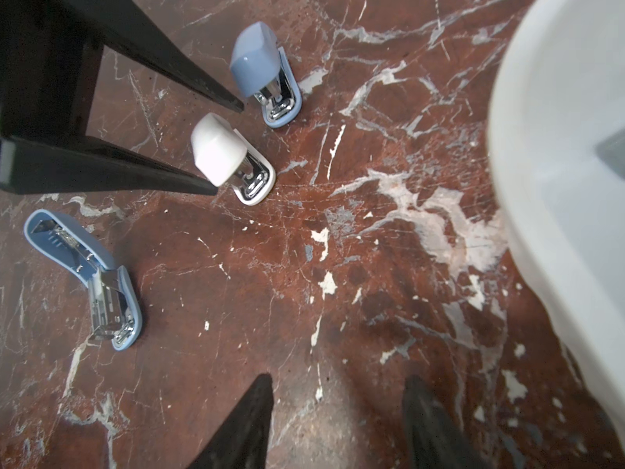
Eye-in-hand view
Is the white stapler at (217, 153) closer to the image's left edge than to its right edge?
yes

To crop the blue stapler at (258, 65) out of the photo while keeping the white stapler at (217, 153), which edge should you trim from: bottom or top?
top

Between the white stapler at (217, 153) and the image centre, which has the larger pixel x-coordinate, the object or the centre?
the centre

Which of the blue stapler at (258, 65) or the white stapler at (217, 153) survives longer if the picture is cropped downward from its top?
the white stapler

